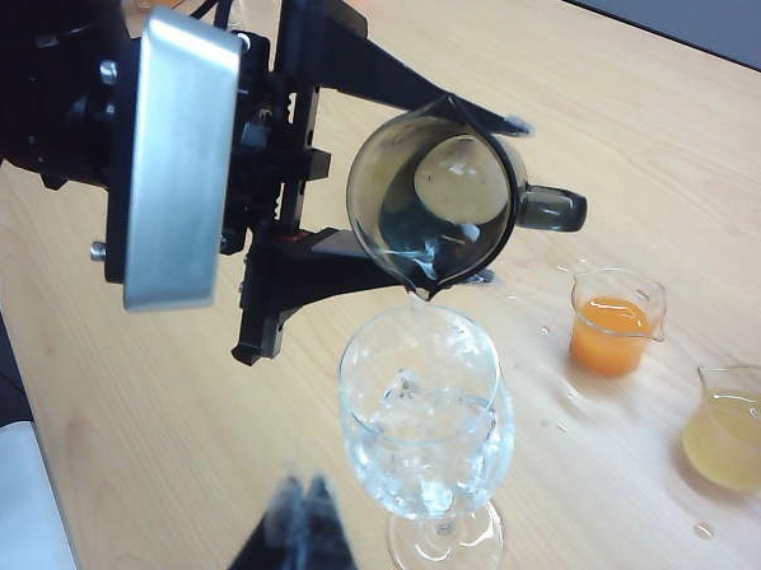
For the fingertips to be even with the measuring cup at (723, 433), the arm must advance 0.189 metres.
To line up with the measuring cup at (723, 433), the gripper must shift right.
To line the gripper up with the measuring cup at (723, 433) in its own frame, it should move 0.225 metres right and 0.191 metres down.
